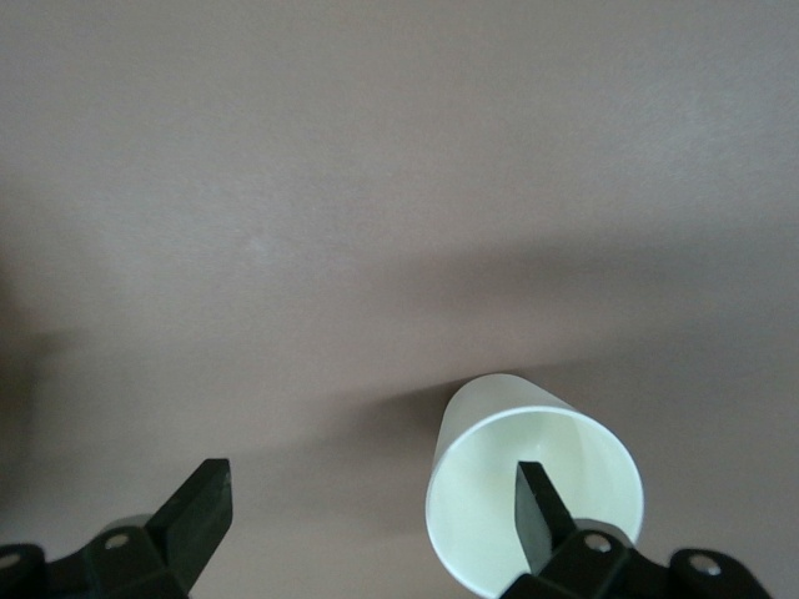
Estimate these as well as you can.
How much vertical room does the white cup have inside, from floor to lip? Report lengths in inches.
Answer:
3
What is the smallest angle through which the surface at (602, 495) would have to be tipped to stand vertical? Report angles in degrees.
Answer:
3
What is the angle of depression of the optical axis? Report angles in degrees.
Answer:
84
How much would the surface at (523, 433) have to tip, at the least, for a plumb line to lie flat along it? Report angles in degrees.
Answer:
83
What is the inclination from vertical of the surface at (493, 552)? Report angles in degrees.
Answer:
5
